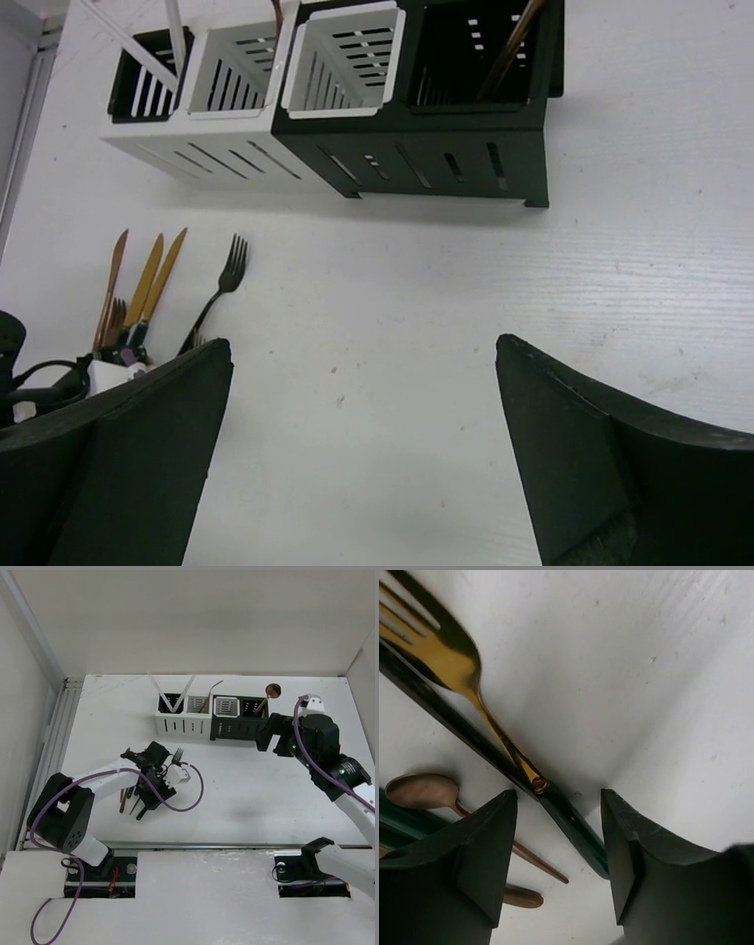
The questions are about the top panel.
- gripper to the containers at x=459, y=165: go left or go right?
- Right, I think.
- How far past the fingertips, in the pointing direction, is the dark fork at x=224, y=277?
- I'd say 23.7 cm.
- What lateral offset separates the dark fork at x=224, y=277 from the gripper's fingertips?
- I'd say 15.4 cm to the left.
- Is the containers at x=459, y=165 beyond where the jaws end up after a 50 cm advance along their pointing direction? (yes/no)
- No
